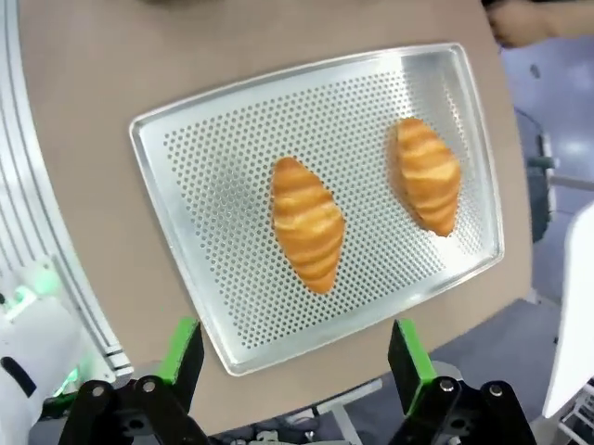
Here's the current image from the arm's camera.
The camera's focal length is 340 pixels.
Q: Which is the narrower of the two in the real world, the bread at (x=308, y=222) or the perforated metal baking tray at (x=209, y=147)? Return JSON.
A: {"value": "bread"}
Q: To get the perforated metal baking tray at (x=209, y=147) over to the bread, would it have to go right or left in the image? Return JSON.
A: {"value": "right"}
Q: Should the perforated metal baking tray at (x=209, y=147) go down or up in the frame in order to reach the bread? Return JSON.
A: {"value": "down"}
